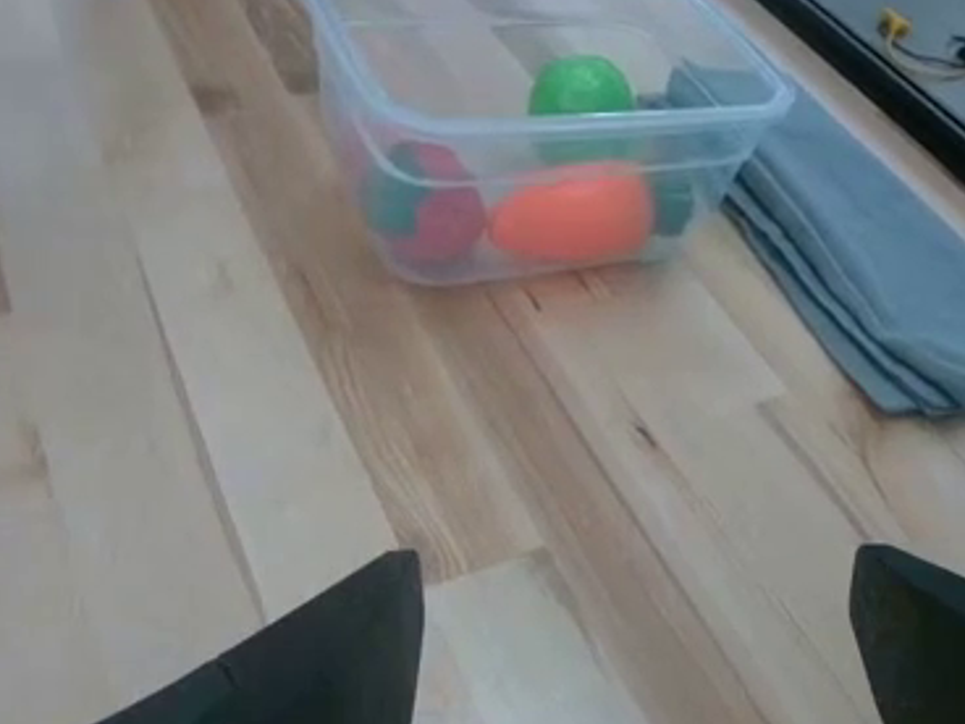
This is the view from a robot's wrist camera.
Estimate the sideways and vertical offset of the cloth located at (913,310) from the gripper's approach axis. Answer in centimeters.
right by 15.0, then down by 2.8
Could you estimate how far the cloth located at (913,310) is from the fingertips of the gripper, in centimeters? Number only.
32.6
